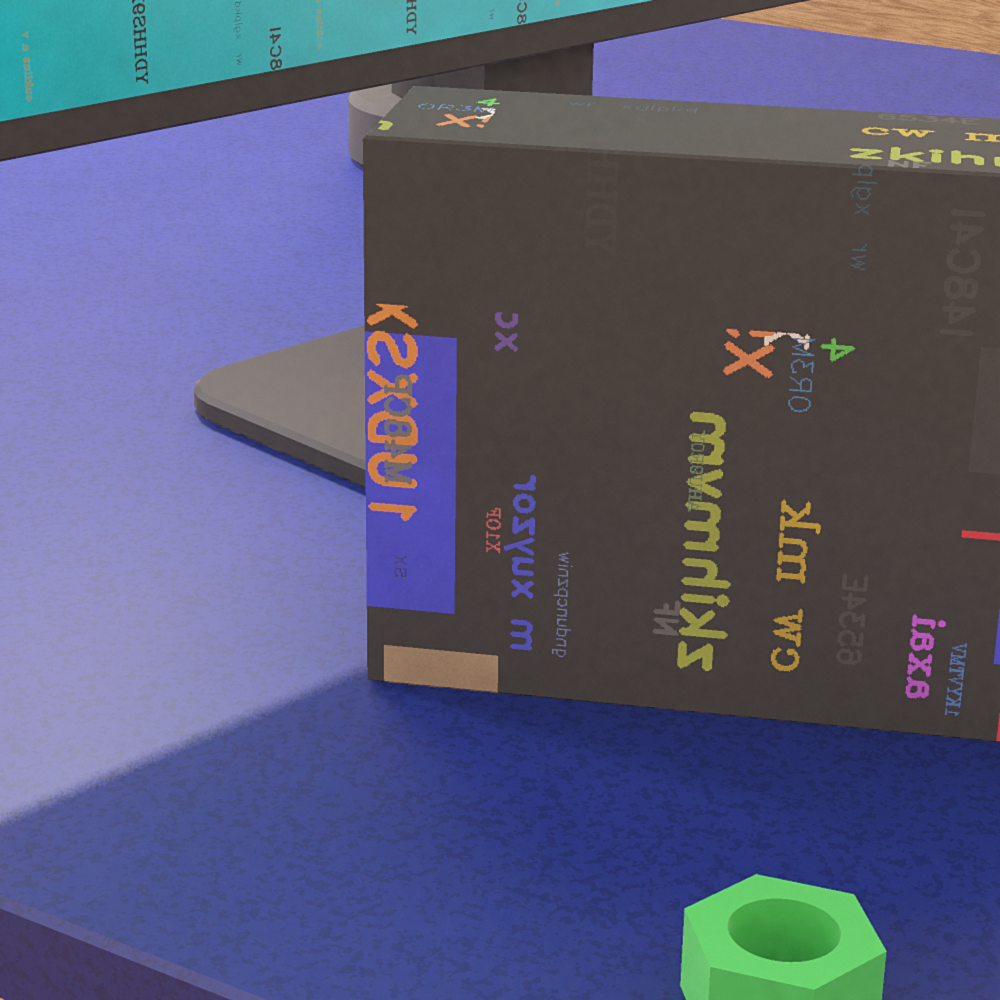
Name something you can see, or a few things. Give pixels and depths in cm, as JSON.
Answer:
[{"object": "nut", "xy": [780, 936], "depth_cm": 51.0}]

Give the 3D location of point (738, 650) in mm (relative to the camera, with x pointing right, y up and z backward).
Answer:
(64, -40, -617)

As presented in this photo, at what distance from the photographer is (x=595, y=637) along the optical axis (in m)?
0.623

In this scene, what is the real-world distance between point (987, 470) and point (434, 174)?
159 mm

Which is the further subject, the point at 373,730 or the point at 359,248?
the point at 359,248

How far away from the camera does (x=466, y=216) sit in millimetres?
584

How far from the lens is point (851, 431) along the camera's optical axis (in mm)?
588

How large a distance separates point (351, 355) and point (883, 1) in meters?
3.816

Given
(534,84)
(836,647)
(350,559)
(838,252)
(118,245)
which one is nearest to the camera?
(838,252)

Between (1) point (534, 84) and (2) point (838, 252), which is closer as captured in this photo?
(2) point (838, 252)

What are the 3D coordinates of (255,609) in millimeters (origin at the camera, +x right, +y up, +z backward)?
(-73, -33, -683)

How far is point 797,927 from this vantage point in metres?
0.508

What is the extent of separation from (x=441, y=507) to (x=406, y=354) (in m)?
0.044

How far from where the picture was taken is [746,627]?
61.4cm

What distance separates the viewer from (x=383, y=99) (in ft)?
3.724

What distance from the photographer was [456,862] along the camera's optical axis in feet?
1.823

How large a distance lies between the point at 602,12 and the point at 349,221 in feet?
0.904

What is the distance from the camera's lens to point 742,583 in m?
0.610
